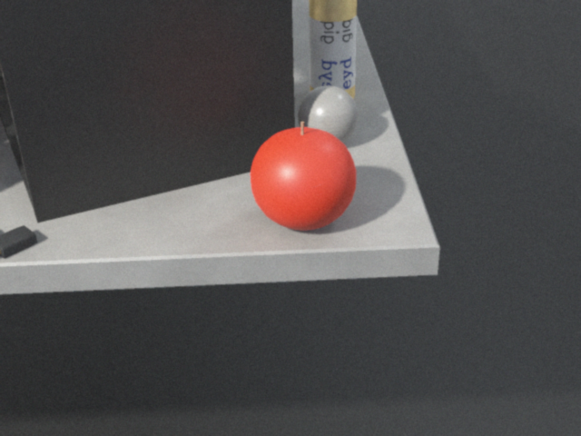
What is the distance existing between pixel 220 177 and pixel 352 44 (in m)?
0.217

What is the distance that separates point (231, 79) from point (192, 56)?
1.61 inches

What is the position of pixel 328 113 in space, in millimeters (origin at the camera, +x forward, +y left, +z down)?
(717, -34, -95)

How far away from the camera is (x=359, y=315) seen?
1.521 m

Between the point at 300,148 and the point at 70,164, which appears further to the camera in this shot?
the point at 70,164

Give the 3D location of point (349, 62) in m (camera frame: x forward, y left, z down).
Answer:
(0.818, -0.061, -0.160)

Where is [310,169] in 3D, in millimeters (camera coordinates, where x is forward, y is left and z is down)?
(586, -15, -36)

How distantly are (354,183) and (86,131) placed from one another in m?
0.216

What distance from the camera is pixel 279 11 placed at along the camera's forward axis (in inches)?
25.68

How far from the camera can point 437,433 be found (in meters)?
1.267

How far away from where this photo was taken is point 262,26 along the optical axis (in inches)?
25.70

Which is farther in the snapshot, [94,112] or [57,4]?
[94,112]

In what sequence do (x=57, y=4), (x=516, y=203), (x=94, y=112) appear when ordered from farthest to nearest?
1. (x=516, y=203)
2. (x=94, y=112)
3. (x=57, y=4)

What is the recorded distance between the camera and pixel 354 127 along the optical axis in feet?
2.417

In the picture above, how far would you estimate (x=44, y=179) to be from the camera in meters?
0.636

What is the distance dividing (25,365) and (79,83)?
94.7cm

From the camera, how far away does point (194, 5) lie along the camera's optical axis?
0.620 m

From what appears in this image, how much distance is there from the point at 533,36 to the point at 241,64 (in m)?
2.374

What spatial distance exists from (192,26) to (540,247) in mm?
1253

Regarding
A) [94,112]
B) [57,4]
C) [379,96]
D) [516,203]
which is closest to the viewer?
[57,4]

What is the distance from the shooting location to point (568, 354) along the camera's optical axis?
55.71 inches

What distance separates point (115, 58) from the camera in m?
0.613

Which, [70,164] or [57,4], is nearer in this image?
[57,4]
